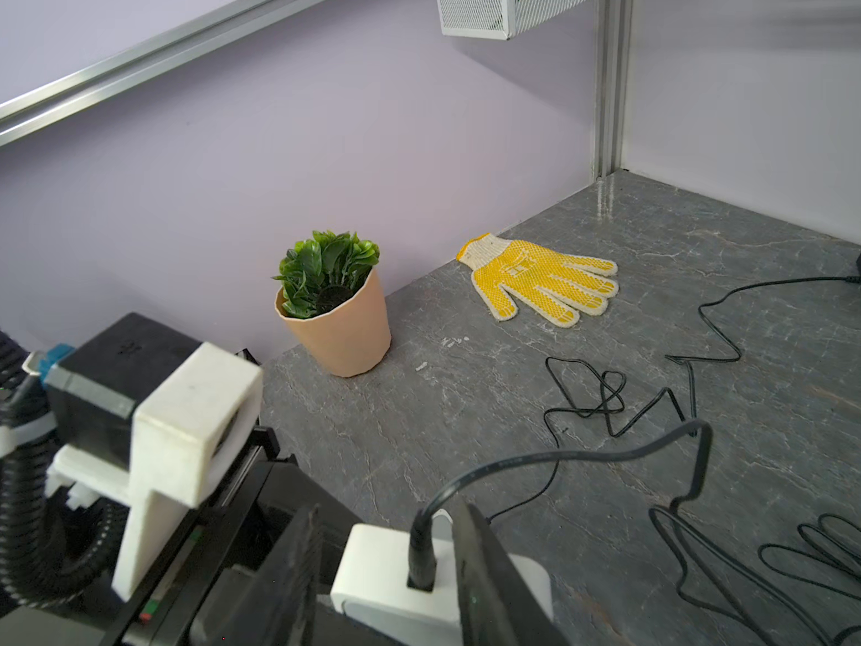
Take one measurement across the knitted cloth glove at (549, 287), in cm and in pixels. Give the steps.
Actual size: about 18.3 cm
Opposite edges: (473, 272), (607, 300)
Size in pixels = sqrt((607 - 473)^2 + (300 - 272)^2) = 137 px
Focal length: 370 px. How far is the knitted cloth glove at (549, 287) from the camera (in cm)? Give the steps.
Depth = focal length * actual size / size in pixels = 370 * 18.3 / 137 = 49.4 cm
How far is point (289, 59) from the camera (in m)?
0.458
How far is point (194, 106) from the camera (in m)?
0.448
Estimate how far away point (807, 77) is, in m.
0.409
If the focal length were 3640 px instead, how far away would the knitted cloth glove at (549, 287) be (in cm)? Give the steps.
Depth = focal length * actual size / size in pixels = 3640 * 18.3 / 137 = 486.2 cm
